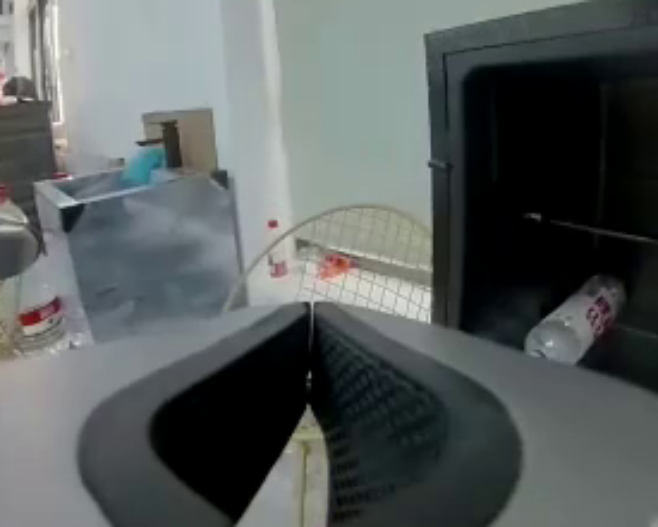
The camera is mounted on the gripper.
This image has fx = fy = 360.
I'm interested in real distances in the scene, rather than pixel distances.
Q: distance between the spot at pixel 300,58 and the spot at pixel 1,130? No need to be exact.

70 inches

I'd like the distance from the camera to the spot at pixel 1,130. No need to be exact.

58 inches

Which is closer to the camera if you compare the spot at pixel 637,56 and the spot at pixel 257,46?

the spot at pixel 637,56

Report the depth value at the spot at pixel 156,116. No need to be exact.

51 inches

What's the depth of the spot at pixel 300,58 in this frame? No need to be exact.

42 inches

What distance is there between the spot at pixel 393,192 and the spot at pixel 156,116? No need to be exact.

39 inches

